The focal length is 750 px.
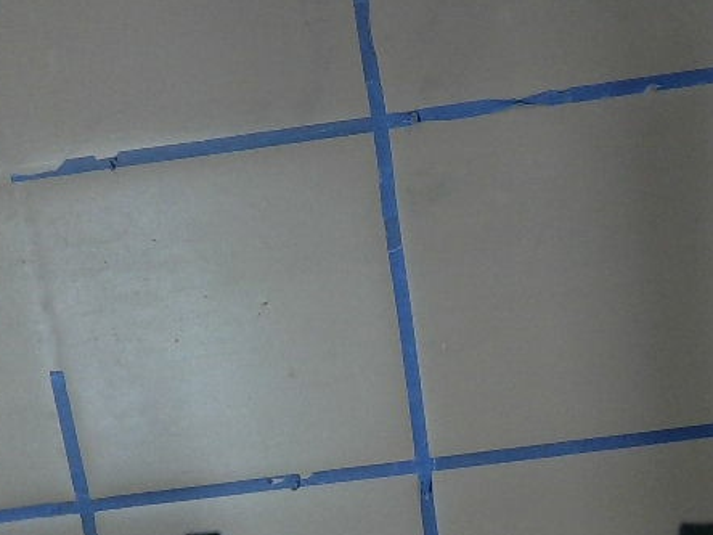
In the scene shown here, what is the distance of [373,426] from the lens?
1.730ft

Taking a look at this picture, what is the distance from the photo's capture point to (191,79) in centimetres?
49.8

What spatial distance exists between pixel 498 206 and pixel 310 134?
5.28 inches

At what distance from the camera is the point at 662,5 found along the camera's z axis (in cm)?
47.0

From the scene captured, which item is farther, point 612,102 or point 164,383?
point 164,383

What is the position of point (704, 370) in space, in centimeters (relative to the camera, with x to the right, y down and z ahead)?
(24.0, 7.1, 50.6)

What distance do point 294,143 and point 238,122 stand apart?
3.9cm

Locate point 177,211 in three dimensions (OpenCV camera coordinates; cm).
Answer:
(-12.1, -3.8, 51.2)

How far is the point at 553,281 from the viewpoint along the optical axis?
50.3 centimetres

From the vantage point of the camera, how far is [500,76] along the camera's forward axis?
1.588 feet

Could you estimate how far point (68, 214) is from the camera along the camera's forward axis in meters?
0.518

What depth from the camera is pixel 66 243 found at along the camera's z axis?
0.521 m

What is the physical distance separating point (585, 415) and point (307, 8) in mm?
333

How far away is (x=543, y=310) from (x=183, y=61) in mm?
292

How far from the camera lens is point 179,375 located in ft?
1.741

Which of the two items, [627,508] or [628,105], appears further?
[627,508]

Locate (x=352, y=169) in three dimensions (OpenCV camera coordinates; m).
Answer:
(-0.003, -0.065, 0.500)

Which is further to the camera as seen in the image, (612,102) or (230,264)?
(230,264)

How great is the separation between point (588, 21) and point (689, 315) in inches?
8.18

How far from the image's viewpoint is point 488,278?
0.505 m
